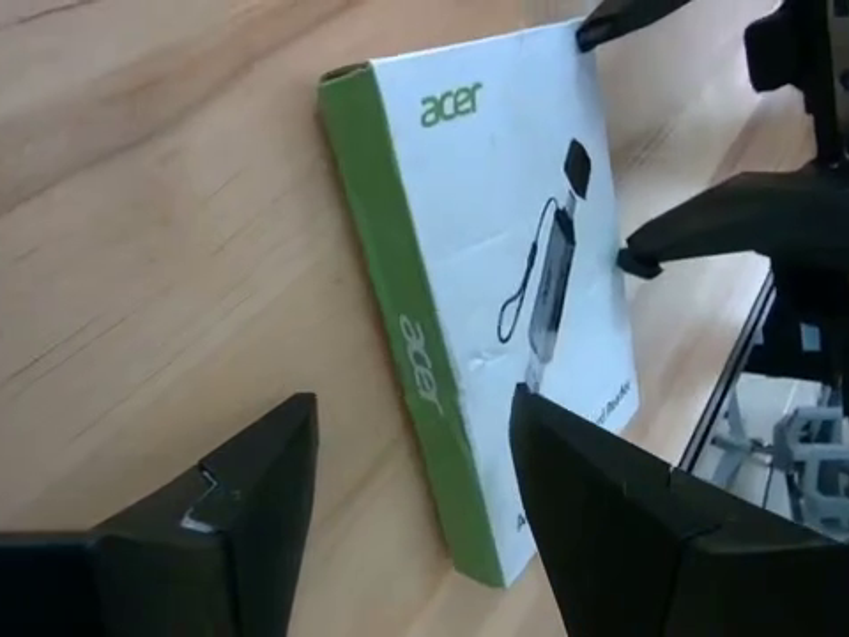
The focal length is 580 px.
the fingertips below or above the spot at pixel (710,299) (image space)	below
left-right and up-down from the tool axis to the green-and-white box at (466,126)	9 mm to the right, 53 mm up
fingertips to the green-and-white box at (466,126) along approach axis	26 mm
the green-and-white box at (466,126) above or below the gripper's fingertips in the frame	above
